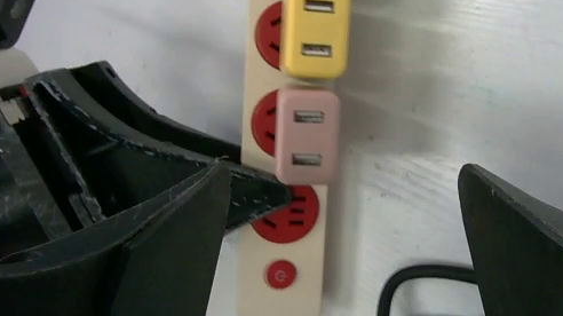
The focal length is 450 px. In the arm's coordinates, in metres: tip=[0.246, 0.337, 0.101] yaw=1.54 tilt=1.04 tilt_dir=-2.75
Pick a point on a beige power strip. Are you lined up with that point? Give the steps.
Beige power strip: pixel (266, 306)
Going straight down, the gripper lands at: (451, 161)
Error right in the picture ≈ -0.089 m
Error up in the picture ≈ -0.078 m
Picture right, in the arm's axes = (cos(yaw), sin(yaw)) = (cos(1.54), sin(1.54)) = (0.031, 1.000)
Picture up, in the arm's axes = (-sin(yaw), cos(yaw)) = (-1.000, 0.031)
Move = error right · picture right + error up · picture up = -0.089 · (0.031, 1.000) + (-0.078) · (-1.000, 0.031) = (0.075, -0.091) m
Target = tip + move = (0.246, 0.337) + (0.075, -0.091) = (0.321, 0.246) m
Length of the move = √(0.075² + (-0.091)²) = 0.118 m
Lined up (within 0.02 m)? 0.118 ≥ 0.02, so no
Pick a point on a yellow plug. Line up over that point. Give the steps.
Yellow plug: pixel (314, 40)
Going straight down, the gripper lands at: (451, 161)
Error right in the picture ≈ -0.028 m
Error up in the picture ≈ 0.051 m
Picture right, in the arm's axes = (cos(yaw), sin(yaw)) = (cos(1.54), sin(1.54)) = (0.031, 1.000)
Picture up, in the arm's axes = (-sin(yaw), cos(yaw)) = (-1.000, 0.031)
Move = error right · picture right + error up · picture up = -0.028 · (0.031, 1.000) + 0.051 · (-1.000, 0.031) = (-0.052, -0.026) m
Target = tip + move = (0.246, 0.337) + (-0.052, -0.026) = (0.194, 0.311) m
Length of the move = √((-0.052)² + (-0.026)²) = 0.058 m
Already lined up (within 0.02 m)? 0.058 ≥ 0.02, so no
